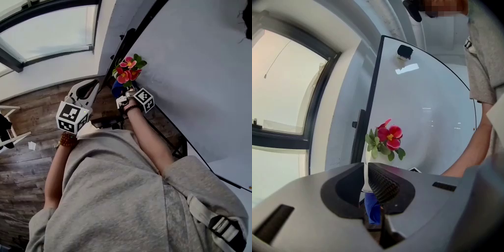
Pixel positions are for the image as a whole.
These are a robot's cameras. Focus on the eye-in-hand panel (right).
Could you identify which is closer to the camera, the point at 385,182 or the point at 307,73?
the point at 385,182

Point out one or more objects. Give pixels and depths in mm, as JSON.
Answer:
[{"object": "flowers", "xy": [386, 140], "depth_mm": 175}]

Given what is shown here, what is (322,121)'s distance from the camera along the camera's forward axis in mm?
380

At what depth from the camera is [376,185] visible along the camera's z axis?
84 mm

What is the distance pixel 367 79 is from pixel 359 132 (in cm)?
44.5

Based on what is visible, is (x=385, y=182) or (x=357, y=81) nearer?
(x=385, y=182)

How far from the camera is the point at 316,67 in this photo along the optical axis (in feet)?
1.381

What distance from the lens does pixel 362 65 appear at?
1.464 feet

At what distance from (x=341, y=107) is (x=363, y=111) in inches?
7.19

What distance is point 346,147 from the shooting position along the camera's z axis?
0.404 m

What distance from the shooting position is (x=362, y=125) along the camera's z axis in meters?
0.259

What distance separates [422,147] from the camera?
31.4 centimetres

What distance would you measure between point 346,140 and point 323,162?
0.182 meters

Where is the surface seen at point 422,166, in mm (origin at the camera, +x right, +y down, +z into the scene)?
(217, 192, 309)

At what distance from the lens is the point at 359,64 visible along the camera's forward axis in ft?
1.395

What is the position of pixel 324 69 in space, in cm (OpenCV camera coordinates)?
(-45.0, -50.7, 45.2)

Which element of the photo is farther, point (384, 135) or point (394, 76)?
point (394, 76)

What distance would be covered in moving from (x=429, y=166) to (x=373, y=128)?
1.072 ft
